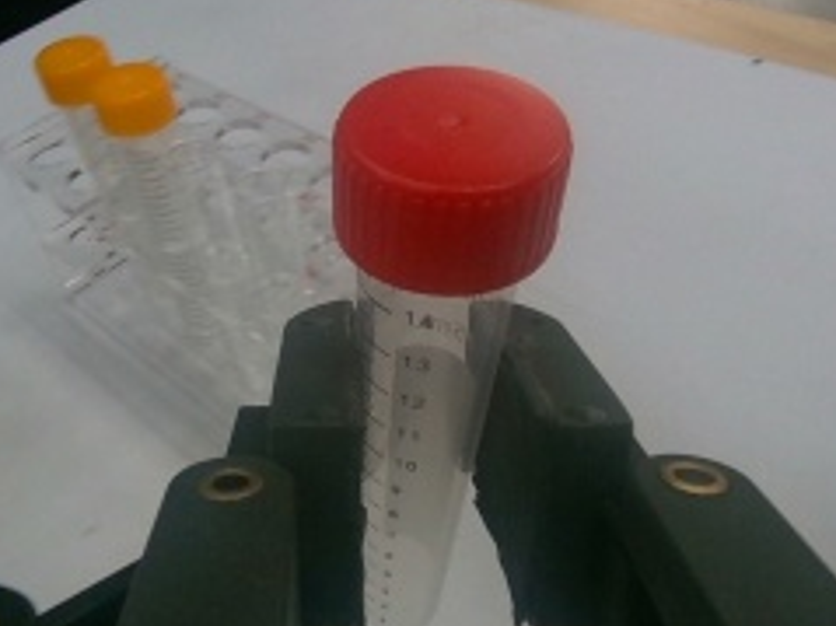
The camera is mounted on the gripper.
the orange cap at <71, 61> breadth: 2.0 centimeters
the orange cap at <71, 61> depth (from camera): 20.7 centimeters
